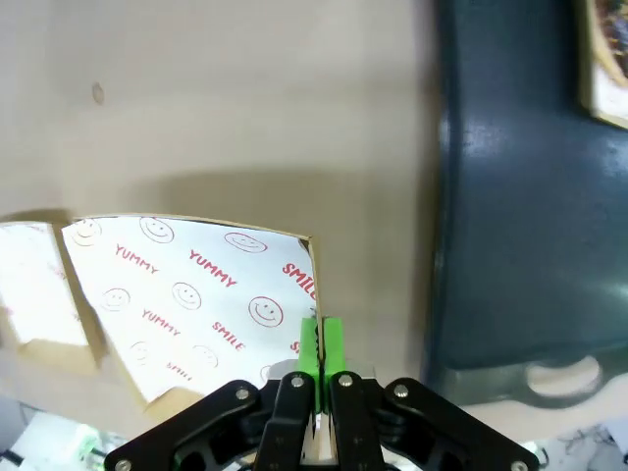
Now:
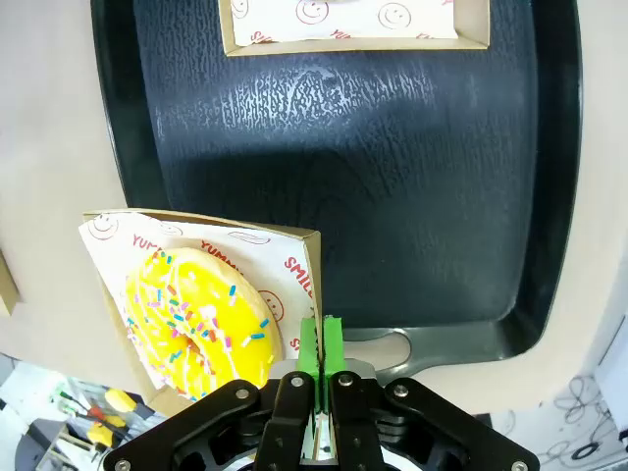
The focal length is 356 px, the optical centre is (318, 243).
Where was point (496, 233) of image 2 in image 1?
out of view
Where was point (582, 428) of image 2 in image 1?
[580, 458]
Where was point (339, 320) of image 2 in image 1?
on the gripper
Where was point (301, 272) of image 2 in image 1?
moved
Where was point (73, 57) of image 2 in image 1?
[342, 40]
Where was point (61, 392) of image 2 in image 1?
[92, 449]
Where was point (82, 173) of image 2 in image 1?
[324, 192]
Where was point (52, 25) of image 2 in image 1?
out of view
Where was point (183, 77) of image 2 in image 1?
[502, 112]
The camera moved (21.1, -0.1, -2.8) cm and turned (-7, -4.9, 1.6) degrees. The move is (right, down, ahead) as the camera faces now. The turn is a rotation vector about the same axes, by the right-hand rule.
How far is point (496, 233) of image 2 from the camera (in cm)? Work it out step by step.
Same point in image 1: out of view, so can't triangulate
Depth by eye ≈ 21.6 cm
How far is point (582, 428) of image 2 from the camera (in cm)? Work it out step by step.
Same point in image 1: (580, 458)
Lens distortion: too large to triangulate
Depth by eye ≈ 152.9 cm
